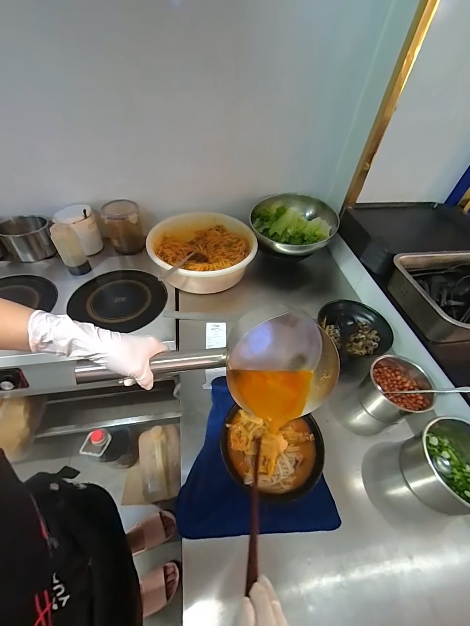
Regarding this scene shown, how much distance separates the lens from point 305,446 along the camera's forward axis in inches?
19.85

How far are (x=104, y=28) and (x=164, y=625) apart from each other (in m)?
1.515

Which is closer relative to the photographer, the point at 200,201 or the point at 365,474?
the point at 365,474

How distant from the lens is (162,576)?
942mm

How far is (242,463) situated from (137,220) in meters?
0.816

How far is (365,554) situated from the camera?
79.4 cm

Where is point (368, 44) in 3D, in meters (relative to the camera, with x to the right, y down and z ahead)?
(0.382, -0.772, 0.742)

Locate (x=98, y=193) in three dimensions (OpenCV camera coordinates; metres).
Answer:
(-0.455, -0.400, 0.864)

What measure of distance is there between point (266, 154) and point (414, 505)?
0.958 meters

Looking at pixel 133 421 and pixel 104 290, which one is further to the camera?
pixel 133 421

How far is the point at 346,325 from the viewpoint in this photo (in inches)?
29.28

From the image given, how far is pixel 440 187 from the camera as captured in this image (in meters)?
0.946

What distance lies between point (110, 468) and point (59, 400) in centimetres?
38.7

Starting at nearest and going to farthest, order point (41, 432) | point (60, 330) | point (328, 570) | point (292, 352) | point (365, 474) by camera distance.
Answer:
1. point (60, 330)
2. point (292, 352)
3. point (365, 474)
4. point (328, 570)
5. point (41, 432)

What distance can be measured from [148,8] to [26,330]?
352 mm

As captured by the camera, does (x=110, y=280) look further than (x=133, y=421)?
No

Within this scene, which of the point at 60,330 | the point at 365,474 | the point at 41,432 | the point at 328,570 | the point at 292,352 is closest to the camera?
the point at 60,330

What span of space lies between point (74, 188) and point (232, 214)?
54.0 centimetres

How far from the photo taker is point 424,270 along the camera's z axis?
745 mm

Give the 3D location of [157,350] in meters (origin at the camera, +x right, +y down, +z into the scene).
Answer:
(-0.124, 0.060, 0.412)

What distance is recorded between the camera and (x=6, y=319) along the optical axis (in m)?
0.327

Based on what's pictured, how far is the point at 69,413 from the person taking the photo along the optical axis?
51.71 inches

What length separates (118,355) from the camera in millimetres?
359
